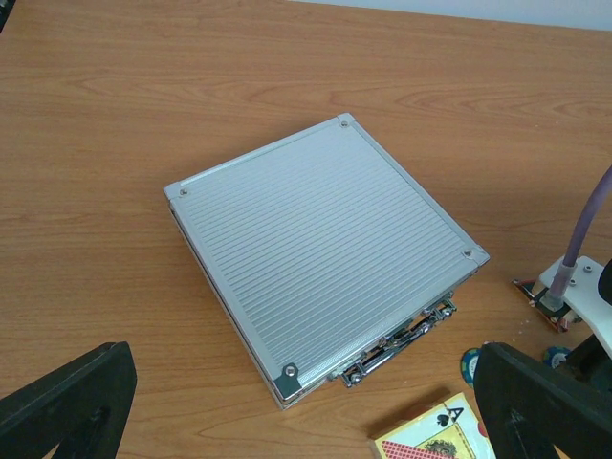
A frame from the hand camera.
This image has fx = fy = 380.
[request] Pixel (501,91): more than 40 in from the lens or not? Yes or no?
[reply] no
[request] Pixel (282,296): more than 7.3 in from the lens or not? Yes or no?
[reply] yes
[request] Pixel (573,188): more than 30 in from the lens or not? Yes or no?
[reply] no
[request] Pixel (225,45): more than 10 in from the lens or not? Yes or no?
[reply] yes
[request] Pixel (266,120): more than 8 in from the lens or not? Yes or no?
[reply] yes
